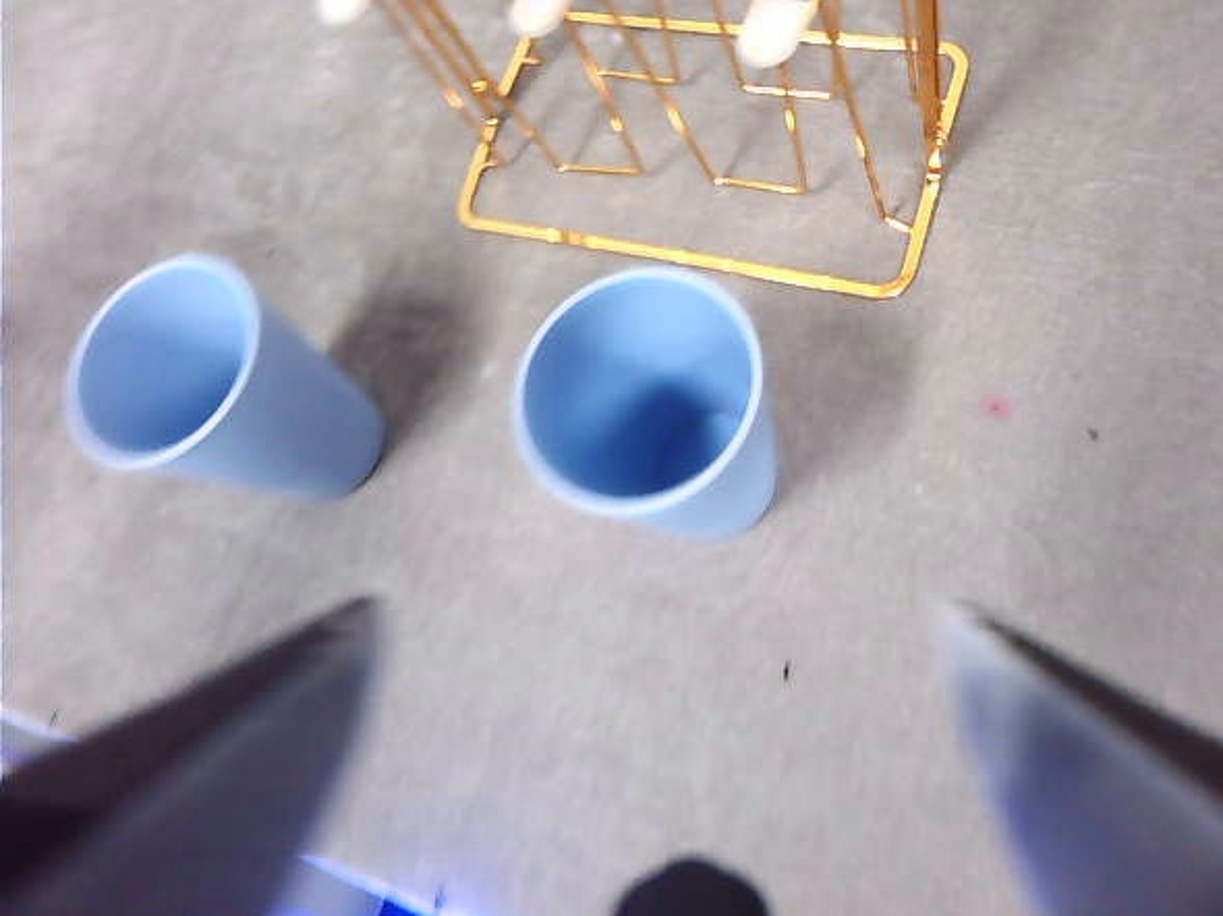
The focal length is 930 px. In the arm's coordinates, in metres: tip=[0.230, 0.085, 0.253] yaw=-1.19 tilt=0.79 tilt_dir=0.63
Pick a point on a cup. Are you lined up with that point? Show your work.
Cup: at (191, 382)
Where the gripper would land if it went straight down: (827, 749)
Offset right in the image ≈ -0.260 m
Offset up in the image ≈ 0.148 m
Image right, in the arm's axes = (cos(yaw), sin(yaw)) = (cos(-1.19), sin(-1.19)) = (0.372, -0.928)
Image up, in the arm's axes = (-sin(yaw), cos(yaw)) = (0.928, 0.372)
Move = offset right × image right + offset up × image up = -0.260 × (0.372, -0.928) + 0.148 × (0.928, 0.372) = (0.041, 0.296) m
Goal = tip + move = (0.230, 0.085) + (0.041, 0.296) = (0.271, 0.381) m
Length of the move = √(0.041² + 0.296²) = 0.299 m
Lined up (within 0.02 m)? 0.299 ≥ 0.02, so no
